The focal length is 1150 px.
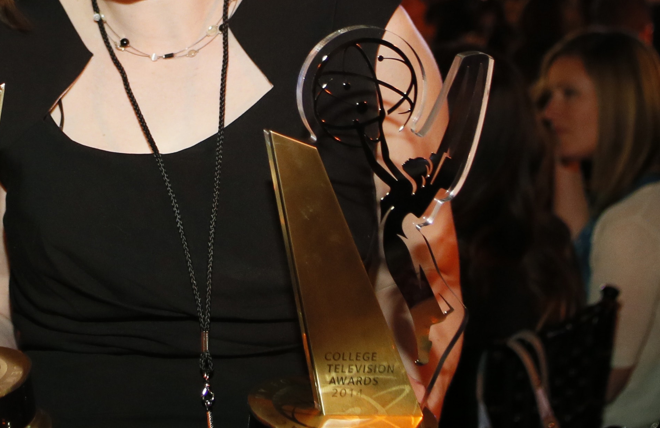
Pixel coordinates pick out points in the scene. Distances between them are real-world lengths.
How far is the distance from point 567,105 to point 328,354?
7.07 ft

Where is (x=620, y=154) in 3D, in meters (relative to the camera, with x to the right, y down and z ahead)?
(0.70, -0.15, 2.89)

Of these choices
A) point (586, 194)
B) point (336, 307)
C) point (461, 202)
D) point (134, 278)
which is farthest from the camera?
point (586, 194)

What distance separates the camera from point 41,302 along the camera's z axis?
1.33m

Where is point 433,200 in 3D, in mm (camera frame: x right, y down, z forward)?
(93, -13, 1078)

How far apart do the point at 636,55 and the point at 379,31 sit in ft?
6.64

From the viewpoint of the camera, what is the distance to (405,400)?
3.45ft

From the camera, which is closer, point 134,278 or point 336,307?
point 336,307

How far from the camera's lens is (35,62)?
1349mm

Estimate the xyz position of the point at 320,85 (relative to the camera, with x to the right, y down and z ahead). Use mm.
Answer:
(-9, -121, 1079)

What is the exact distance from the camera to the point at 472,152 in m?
1.09

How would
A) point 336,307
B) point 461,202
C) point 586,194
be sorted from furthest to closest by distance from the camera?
point 586,194 > point 461,202 > point 336,307

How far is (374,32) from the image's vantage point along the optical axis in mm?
1059

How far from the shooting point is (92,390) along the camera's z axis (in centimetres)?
130

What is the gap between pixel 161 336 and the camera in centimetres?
129

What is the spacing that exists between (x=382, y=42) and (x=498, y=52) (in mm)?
3634

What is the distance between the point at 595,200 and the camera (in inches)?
117

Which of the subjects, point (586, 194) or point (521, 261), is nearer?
point (521, 261)

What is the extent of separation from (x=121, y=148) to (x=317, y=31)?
0.87ft

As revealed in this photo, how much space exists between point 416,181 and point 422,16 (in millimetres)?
5940

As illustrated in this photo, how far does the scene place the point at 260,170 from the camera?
1285mm

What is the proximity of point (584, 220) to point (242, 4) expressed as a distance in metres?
2.07

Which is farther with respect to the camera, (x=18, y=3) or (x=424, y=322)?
(x=18, y=3)
